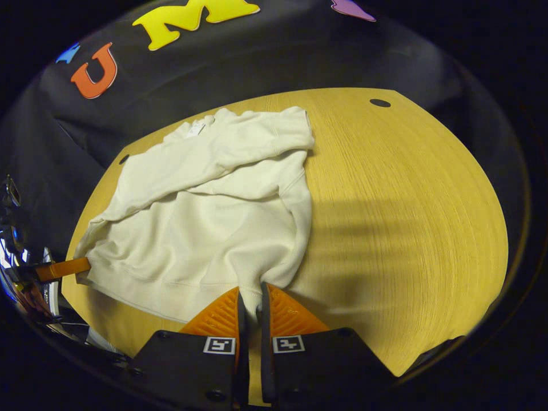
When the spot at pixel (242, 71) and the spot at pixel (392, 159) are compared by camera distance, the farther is the spot at pixel (242, 71).
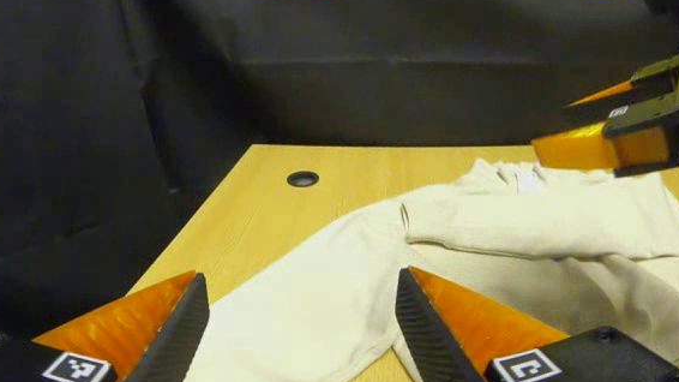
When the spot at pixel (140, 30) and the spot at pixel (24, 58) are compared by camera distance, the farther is the spot at pixel (140, 30).
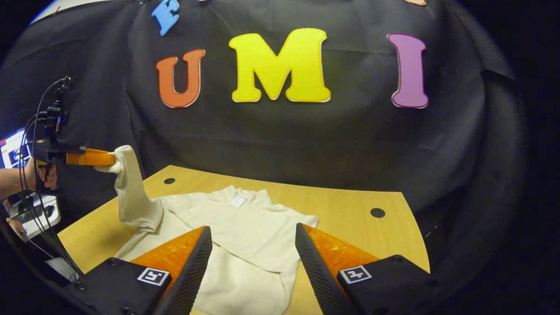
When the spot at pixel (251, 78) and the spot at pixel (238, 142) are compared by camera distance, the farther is the spot at pixel (238, 142).
